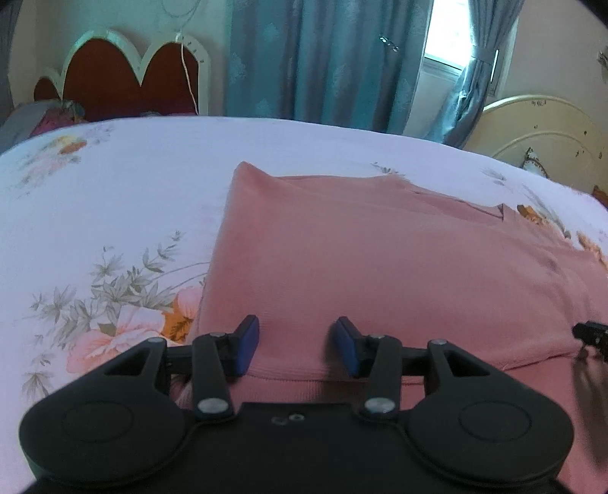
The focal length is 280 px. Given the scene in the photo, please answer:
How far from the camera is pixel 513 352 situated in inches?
5.66

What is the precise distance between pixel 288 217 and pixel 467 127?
132.4 cm

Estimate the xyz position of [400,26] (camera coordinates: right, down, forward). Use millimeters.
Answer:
(432, -990, 846)

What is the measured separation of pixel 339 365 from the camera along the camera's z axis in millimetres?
139

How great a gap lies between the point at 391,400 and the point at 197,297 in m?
0.143

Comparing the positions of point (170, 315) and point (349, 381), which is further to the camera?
point (170, 315)

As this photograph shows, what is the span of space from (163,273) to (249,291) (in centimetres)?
6.8

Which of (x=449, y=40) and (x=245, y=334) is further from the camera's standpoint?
(x=449, y=40)

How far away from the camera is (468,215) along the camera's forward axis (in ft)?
0.950

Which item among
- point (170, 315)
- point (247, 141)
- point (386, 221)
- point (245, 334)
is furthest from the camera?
point (247, 141)

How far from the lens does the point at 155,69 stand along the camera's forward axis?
1067 mm

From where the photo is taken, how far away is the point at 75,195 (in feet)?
0.822

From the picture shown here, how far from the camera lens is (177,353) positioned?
0.303ft

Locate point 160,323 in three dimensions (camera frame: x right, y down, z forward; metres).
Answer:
(-0.084, 0.040, 0.155)

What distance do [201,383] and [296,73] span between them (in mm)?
1330

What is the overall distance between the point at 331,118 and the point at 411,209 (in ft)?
3.640

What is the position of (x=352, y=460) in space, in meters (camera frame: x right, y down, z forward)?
(0.010, 0.039, 0.044)

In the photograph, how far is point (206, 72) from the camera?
110.6cm

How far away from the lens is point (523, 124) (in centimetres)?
104.4

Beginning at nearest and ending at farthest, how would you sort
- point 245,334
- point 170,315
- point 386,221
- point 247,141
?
point 245,334, point 170,315, point 386,221, point 247,141

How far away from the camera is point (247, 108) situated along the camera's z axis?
117.9cm

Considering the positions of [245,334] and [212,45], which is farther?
[212,45]

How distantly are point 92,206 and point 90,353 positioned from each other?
0.182 meters
